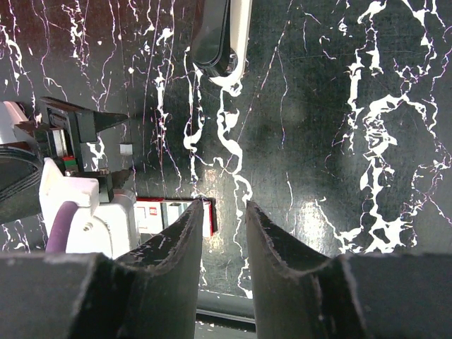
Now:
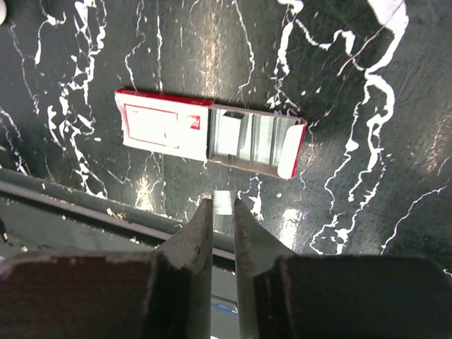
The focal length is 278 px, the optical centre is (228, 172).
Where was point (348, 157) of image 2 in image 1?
[240, 220]
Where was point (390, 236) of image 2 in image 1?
hidden
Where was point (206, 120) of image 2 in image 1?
[160, 209]
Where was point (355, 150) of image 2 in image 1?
[242, 215]
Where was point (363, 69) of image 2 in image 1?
[231, 173]
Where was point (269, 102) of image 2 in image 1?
[192, 195]
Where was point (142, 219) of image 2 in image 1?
hidden
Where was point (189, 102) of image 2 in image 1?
[150, 200]
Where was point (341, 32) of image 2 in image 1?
[216, 158]
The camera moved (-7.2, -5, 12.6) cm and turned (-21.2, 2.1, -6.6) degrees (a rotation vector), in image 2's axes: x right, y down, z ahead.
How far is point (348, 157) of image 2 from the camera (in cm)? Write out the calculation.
Same point in image 1: (240, 220)
Lens distortion: small
With the camera's turn undone = (240, 220) rotated by (21.2, -2.1, 6.6) degrees = (230, 117)
Disparity in x = 230 - 348 = -118 px
Pixels from centre = 230 - 228 = 2 px
Depth = (focal length · move right - pixels from centre · move ahead) / disparity = (278 · (-7.2) - 2 · 12.6) / (-118) = (-2001.6 - 25.2) / (-118) = -2026.8 / (-118) = 17.2 cm
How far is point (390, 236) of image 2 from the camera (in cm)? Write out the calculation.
Same point in image 1: hidden, so can't triangulate
Estimated depth ≈ 18.8 cm
